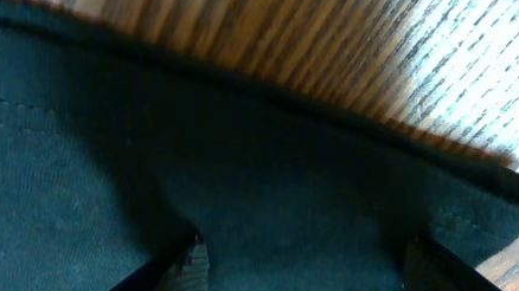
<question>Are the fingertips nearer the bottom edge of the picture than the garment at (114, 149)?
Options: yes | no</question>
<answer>yes</answer>
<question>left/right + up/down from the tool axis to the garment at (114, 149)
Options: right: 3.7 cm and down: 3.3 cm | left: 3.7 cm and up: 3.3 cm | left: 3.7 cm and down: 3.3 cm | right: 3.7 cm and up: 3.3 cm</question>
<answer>left: 3.7 cm and up: 3.3 cm</answer>
